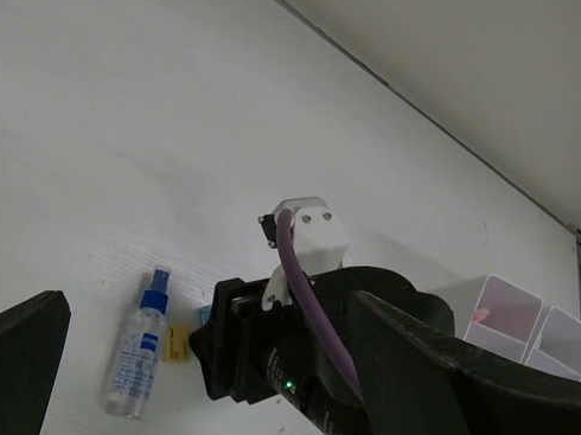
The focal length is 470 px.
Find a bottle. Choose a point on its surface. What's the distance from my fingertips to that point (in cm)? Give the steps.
Where the fingertips would meet: at (205, 300), depth: about 14.9 cm
Bottle: at (134, 362), depth: about 37.1 cm
Ahead = object depth - fingertip depth = 37.1 - 14.9 = 22.2 cm
Right of the fingertips: about -6.6 cm
Down from the fingertips: about 7.4 cm
Total distance = sqrt(ahead^2 + right^2 + down^2) = sqrt(22.2^2 + (-6.6)^2 + 7.4^2) = 24.3 cm
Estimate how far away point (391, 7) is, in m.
0.60
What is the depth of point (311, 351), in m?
0.29
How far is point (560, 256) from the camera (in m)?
0.81
